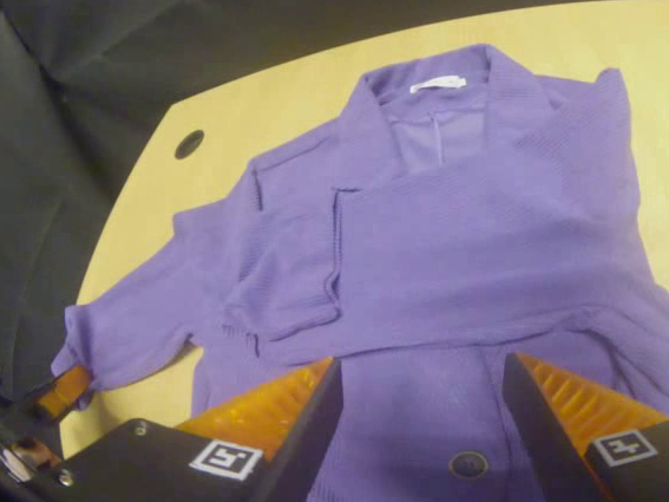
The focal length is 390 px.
> Tell me the distance from the camera to the spot at x=633, y=189. Measure in cm.
18.1 cm
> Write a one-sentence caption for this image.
Grippers with orange pads reach toward a purple jacket spread on a wooden table.
> Tell me how far it is between the spot at x=185, y=103 and the spot at x=238, y=189. Measure in cm.
38.9 cm
> What distance is the spot at x=143, y=344 from the camera at? Measure in cm.
36.2 cm
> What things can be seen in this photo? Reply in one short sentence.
A purple jacket, a light wooden table, dark fabric behind it, and gripper fingers with orange pads and black-and-white markers are in view.
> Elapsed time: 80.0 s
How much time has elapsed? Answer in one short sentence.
The elapsed time is 80.0 s.
> distance from camera to the garment at x=459, y=232? Measure in cm.
25.4 cm
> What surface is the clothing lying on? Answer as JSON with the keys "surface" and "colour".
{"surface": "wooden table", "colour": "light yellowish"}
